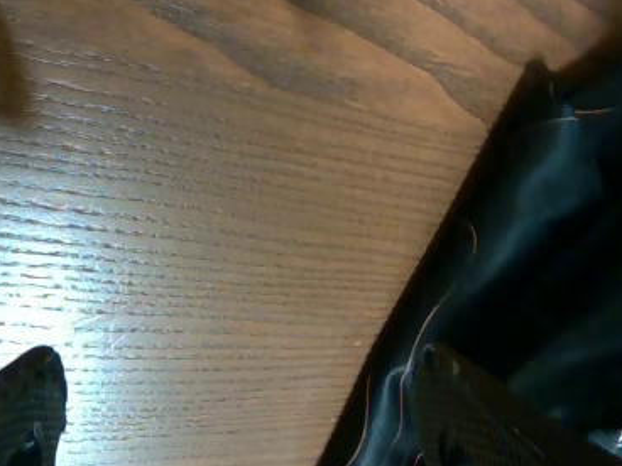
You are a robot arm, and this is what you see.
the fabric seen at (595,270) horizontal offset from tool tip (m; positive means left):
-0.137
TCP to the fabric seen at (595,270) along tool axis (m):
0.102
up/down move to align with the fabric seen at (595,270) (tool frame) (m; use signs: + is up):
-0.051
